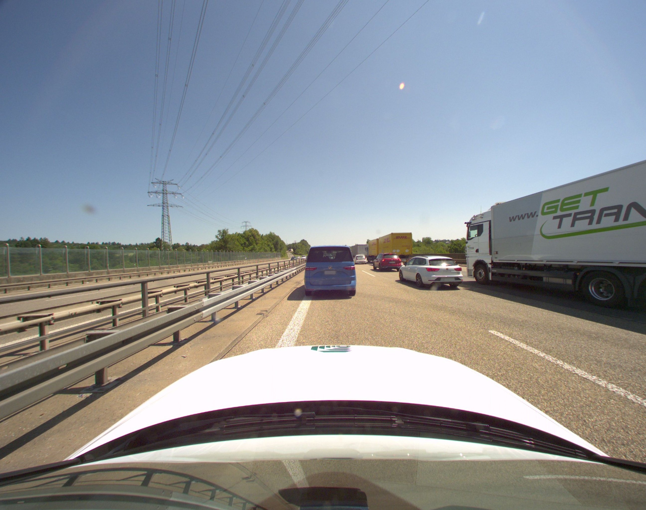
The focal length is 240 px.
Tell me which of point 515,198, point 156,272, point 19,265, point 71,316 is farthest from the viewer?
point 156,272

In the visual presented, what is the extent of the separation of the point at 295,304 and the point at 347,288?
2002 mm

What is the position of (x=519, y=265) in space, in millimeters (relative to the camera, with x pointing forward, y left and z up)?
(10152, -8070, -510)

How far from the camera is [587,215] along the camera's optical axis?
695cm

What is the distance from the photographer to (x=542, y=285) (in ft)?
27.6

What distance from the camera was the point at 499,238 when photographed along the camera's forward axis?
10.5m

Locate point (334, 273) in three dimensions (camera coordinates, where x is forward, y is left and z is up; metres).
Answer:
(8.51, -0.23, -0.70)

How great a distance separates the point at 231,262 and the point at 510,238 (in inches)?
2321

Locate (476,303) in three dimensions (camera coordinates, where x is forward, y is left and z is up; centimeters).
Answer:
(724, -445, -148)

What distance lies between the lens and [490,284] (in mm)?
11412

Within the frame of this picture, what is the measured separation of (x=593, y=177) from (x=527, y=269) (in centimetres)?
413

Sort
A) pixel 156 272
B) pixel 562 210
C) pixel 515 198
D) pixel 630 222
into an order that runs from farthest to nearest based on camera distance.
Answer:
pixel 156 272
pixel 515 198
pixel 562 210
pixel 630 222

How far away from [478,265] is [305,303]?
9.29m

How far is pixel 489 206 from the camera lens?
10.8 metres

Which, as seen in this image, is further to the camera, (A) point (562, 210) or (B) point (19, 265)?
(B) point (19, 265)

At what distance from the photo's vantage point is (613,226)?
6.32 metres

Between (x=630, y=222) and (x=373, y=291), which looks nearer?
(x=630, y=222)

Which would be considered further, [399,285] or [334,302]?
[399,285]

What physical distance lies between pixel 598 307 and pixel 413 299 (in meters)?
4.66

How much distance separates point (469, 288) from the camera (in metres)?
10.2

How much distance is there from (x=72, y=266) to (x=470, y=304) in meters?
32.1

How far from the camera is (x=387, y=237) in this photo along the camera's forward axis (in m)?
31.0

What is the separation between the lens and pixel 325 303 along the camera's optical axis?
791 centimetres
